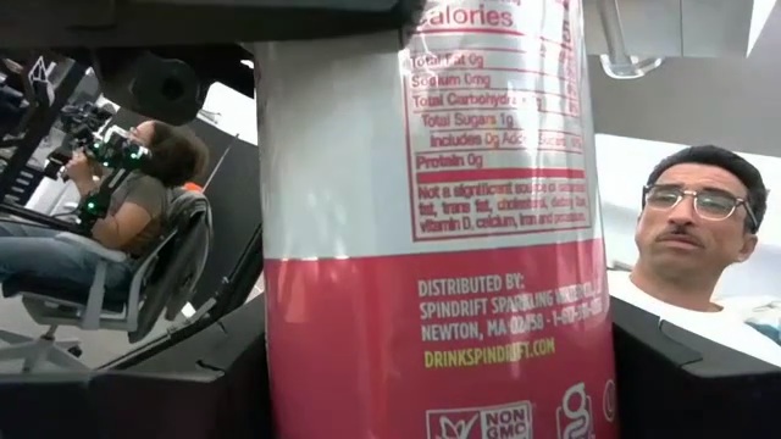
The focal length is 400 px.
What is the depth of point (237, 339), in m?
0.068
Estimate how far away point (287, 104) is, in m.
0.067
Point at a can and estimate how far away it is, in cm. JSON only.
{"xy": [441, 232], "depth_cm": 6.0}
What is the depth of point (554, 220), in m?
0.064
